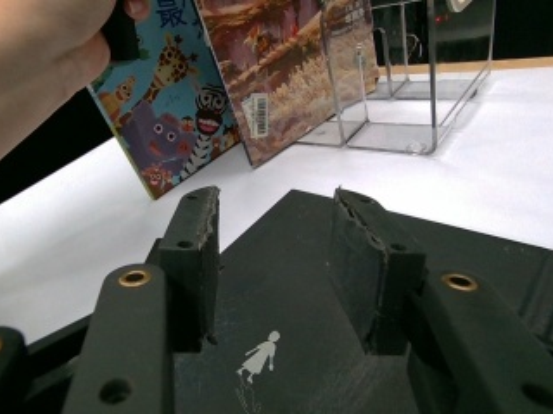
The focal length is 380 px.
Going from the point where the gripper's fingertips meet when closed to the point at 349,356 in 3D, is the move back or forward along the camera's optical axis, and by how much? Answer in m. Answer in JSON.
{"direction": "forward", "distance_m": 0.031}

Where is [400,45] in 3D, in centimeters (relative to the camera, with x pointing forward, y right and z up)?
(39.3, 12.5, 16.5)

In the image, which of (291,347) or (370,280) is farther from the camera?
(291,347)

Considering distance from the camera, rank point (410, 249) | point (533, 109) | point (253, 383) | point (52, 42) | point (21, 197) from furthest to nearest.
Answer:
point (21, 197)
point (533, 109)
point (52, 42)
point (253, 383)
point (410, 249)

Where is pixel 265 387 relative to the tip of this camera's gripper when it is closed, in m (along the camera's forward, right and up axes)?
(0.029, -0.004, -0.062)

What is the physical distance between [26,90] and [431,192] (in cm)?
26.4

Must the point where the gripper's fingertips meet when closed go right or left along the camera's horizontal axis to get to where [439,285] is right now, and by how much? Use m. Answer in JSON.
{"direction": "right", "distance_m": 0.031}

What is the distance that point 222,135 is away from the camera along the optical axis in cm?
40.3

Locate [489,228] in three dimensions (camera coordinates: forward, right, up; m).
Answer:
(0.230, 0.124, -0.013)

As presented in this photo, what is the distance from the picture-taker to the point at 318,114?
39.6 cm

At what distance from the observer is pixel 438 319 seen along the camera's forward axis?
66mm

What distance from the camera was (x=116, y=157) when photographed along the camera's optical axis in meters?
0.492

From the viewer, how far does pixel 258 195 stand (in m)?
0.323

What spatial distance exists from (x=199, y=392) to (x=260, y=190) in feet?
0.670

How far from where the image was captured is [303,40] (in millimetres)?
367

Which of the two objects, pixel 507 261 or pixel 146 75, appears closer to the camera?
pixel 507 261

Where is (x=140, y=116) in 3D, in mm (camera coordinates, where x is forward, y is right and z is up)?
(338, -126, 84)

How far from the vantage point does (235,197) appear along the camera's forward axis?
1.086ft

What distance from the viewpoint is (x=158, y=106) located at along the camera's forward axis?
347 mm

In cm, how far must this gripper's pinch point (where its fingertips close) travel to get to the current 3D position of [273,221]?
10.8

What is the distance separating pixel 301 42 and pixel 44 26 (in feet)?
0.771

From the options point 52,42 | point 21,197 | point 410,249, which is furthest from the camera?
point 21,197

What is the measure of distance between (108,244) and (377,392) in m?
0.267

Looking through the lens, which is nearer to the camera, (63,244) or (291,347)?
(291,347)

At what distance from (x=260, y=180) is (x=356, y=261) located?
26.3 cm

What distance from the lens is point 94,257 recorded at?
0.311m

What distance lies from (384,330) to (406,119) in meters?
0.317
